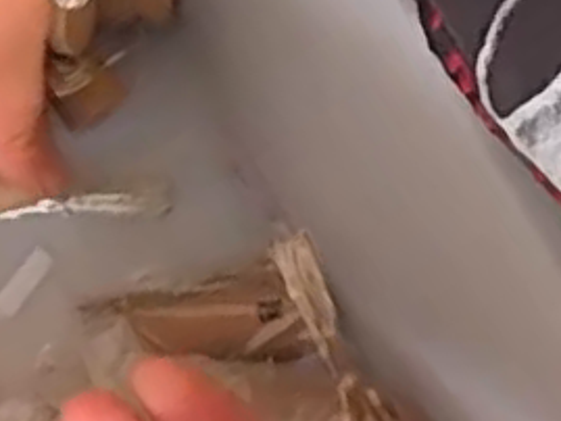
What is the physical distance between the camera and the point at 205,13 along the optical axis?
36.1 cm

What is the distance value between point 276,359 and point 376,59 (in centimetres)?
9.1

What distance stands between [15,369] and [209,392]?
12.0 centimetres

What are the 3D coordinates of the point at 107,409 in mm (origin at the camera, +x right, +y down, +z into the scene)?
(-31, 36, 209)

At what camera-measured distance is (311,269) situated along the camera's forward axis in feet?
0.763

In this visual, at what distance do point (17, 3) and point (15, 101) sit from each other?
0.101 feet

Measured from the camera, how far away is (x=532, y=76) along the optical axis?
0.638ft

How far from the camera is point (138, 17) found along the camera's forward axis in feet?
1.186

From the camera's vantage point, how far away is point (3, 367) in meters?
0.318

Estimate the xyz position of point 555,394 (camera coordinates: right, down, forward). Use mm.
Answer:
(54, 37, 237)

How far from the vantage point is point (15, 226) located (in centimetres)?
33.7

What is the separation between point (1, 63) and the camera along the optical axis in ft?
0.894

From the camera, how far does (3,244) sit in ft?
1.099

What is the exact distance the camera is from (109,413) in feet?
0.685

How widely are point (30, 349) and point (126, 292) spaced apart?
0.032m

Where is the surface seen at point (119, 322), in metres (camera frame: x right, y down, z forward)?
(-0.044, 0.030, 0.315)
